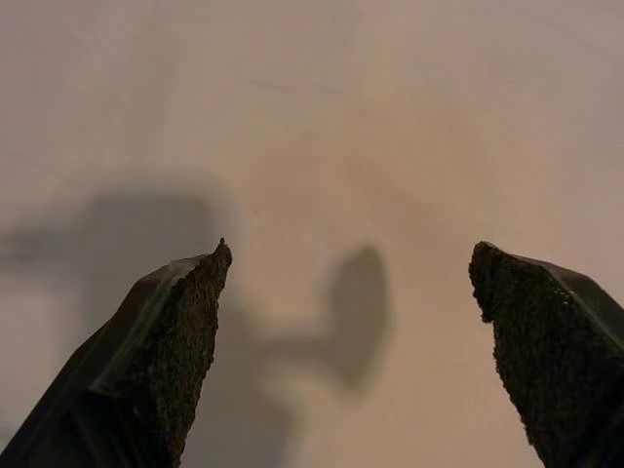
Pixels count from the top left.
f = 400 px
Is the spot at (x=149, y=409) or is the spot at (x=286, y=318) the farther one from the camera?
The spot at (x=286, y=318)
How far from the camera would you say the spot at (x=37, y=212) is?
Approx. 12.9 centimeters
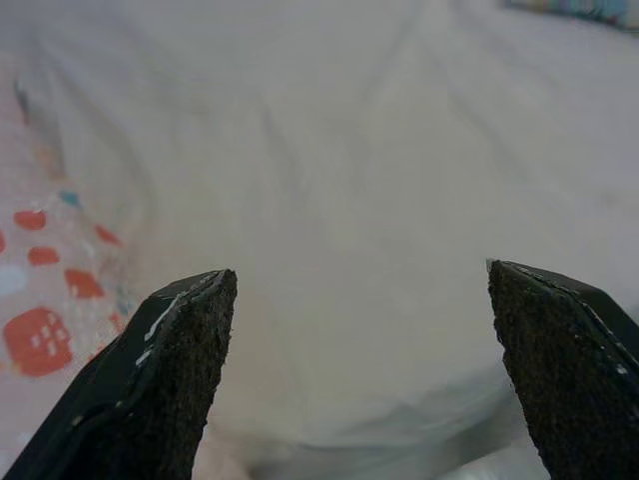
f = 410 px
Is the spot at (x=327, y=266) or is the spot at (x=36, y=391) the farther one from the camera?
The spot at (x=327, y=266)
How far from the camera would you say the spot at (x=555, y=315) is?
Approx. 7.6 centimeters
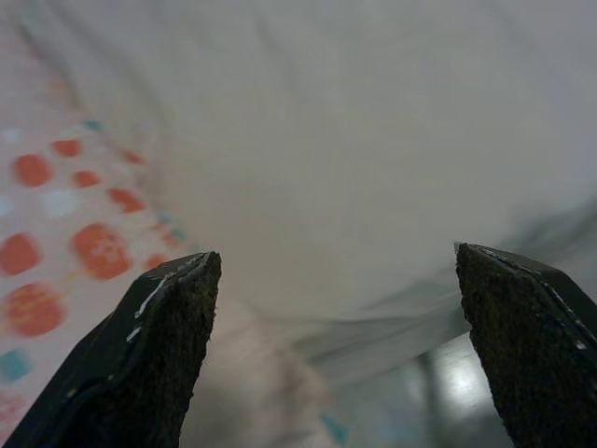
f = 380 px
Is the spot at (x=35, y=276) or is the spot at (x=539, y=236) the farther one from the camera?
The spot at (x=539, y=236)
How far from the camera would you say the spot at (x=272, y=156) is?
Approx. 42.5 centimeters
